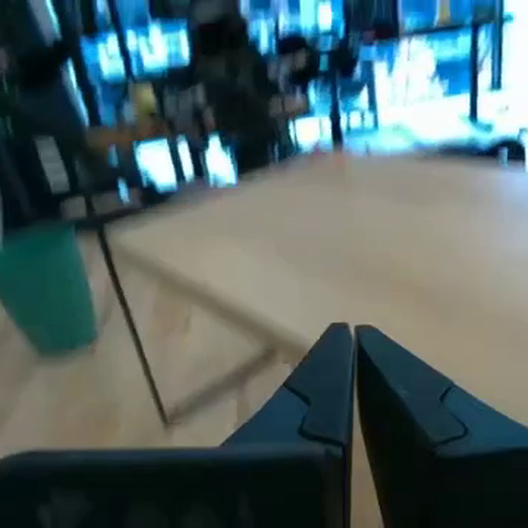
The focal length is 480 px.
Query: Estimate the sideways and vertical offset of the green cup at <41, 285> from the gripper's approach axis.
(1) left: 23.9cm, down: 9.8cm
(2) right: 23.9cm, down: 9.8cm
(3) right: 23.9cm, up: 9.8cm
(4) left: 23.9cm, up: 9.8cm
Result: (1) left: 23.9cm, down: 9.8cm
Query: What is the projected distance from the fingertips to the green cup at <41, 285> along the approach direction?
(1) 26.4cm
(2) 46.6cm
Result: (1) 26.4cm
